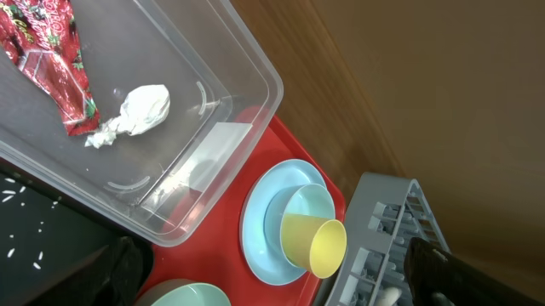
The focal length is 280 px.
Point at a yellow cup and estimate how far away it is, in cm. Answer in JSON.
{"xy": [312, 235], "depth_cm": 33.5}
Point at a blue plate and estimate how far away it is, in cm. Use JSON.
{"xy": [294, 172], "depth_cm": 42.5}
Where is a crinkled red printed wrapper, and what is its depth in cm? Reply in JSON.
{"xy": [38, 33], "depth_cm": 21.3}
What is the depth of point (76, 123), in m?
0.23
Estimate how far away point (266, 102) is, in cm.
27.3
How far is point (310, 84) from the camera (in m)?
0.47
